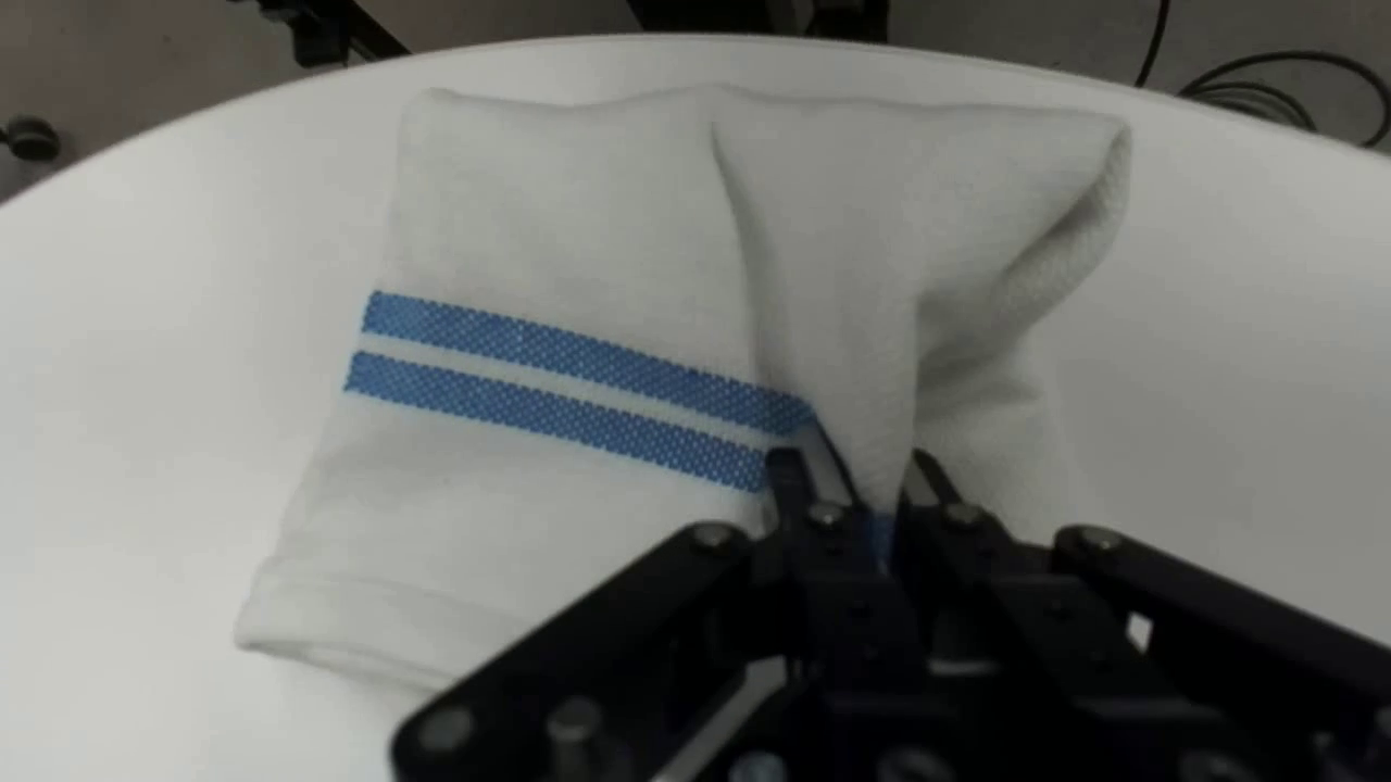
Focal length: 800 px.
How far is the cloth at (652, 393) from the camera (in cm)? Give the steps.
True size ≈ 15.7 cm
Edge pixels: (347, 373), (1041, 419)
Apparent size = √((1041 − 347)² + (419 − 373)²) = 696 px
Distance = focal length × true size / apparent size = 800 × 15.7 / 696 = 18.0 cm
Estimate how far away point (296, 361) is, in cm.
22.9
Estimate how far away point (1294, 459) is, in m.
0.159
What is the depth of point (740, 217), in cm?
17.1
